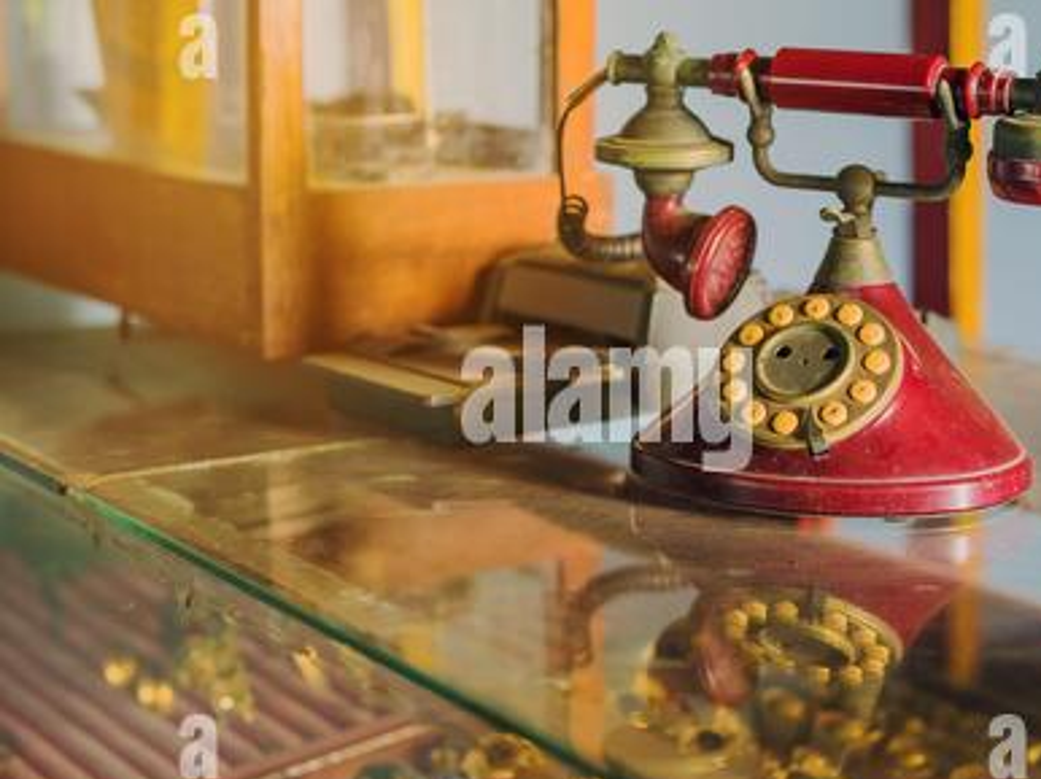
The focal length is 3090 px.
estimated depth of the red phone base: 1.5m.
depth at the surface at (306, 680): 1.3m.
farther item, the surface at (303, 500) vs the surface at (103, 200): The surface at (103, 200).
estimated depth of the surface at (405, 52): 1.8m.
